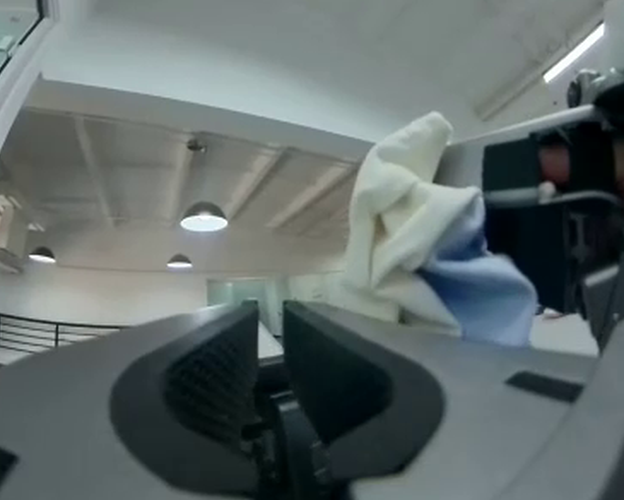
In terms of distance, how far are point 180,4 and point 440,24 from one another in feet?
9.28

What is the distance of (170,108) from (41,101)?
65.5 centimetres

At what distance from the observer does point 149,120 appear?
1.01 meters

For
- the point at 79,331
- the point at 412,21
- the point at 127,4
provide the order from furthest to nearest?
the point at 79,331 → the point at 412,21 → the point at 127,4

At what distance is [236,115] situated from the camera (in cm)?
114.9

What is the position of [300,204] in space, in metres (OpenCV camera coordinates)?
(-0.248, -0.958, 5.483)

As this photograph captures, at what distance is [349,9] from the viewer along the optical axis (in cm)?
182.7

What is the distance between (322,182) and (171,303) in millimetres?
3990

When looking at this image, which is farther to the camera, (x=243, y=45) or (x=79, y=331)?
(x=79, y=331)

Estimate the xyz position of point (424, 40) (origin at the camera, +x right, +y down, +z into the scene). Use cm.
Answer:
(146.7, -237.4, 233.4)

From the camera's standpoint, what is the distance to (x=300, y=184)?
490.6 centimetres

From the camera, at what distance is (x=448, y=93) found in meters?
3.10

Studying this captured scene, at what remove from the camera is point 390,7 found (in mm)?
1867

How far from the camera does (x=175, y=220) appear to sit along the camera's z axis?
5179mm

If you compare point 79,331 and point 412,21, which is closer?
point 412,21

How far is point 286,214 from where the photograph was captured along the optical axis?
5.89 metres

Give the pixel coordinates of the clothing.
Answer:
(412, 220)

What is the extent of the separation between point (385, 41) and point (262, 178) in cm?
299.3
